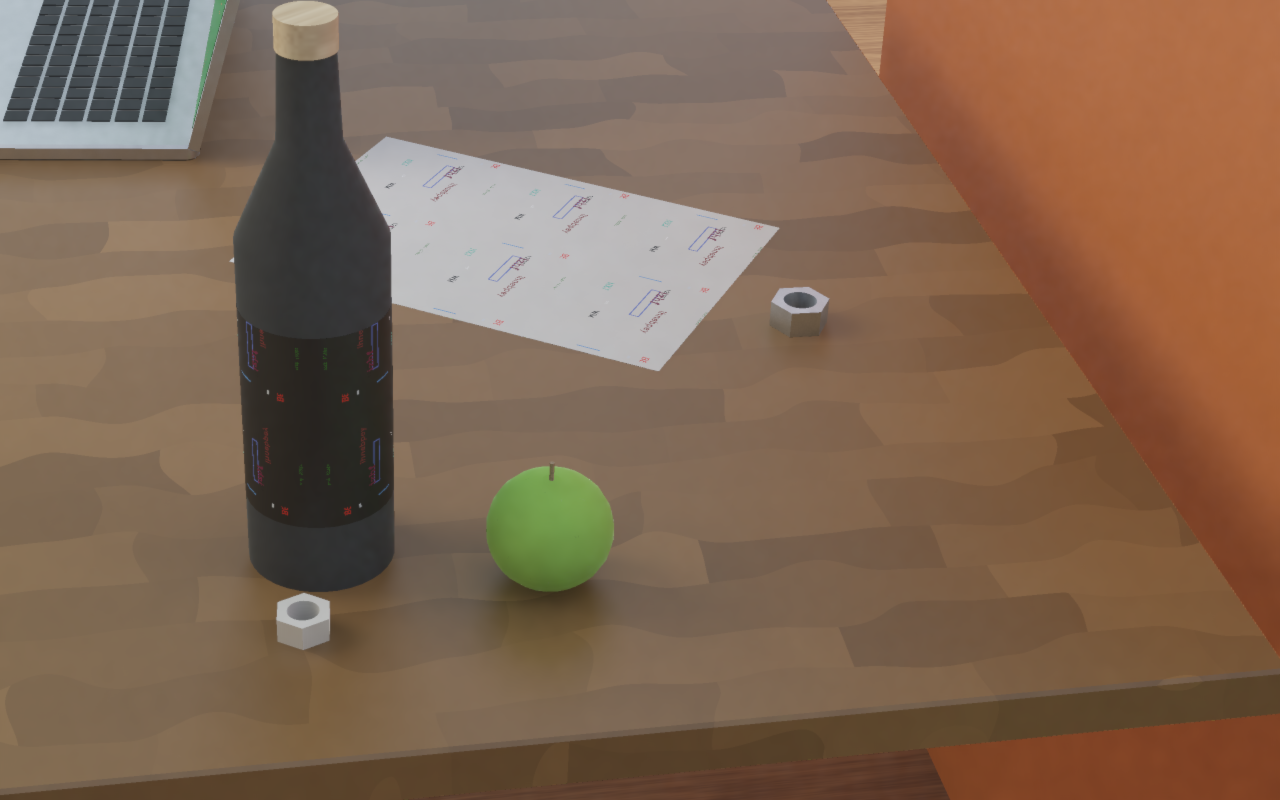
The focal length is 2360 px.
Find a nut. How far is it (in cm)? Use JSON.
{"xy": [303, 621], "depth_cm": 116.7}
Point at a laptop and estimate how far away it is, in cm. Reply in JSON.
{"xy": [109, 77], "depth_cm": 171.0}
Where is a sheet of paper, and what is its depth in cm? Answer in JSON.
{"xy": [552, 253], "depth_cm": 153.5}
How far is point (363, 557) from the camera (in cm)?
121.1
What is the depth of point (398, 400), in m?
1.373
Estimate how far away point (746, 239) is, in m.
1.564
